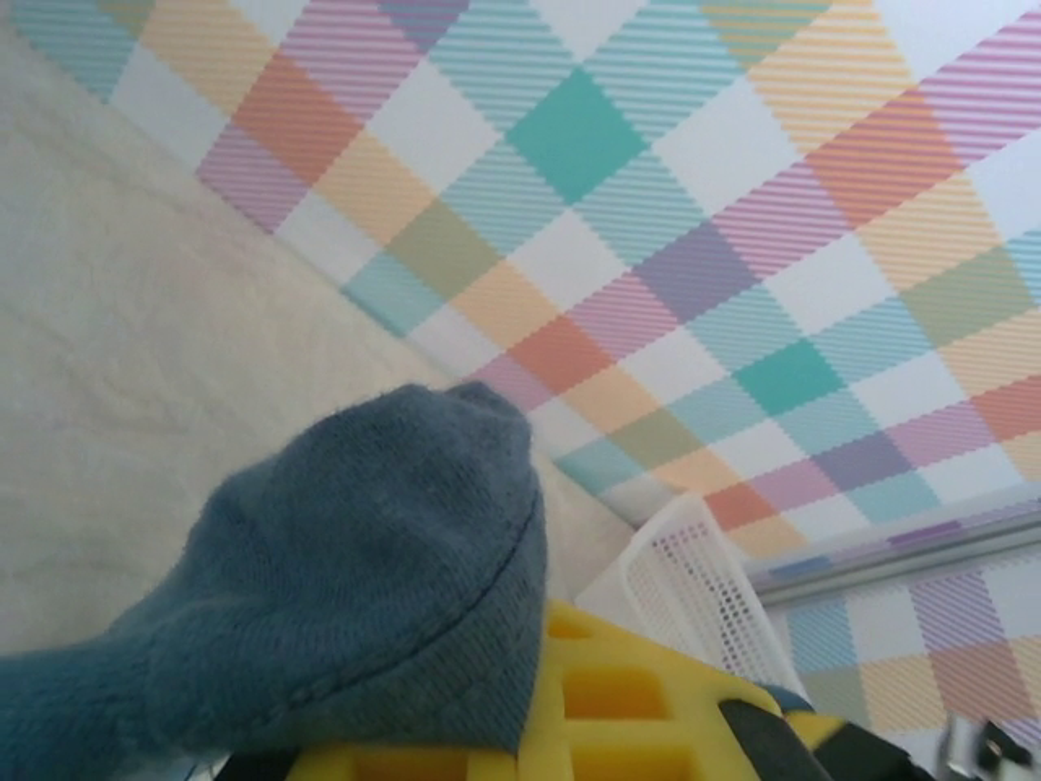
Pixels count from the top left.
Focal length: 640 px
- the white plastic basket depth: 35.1 inches.
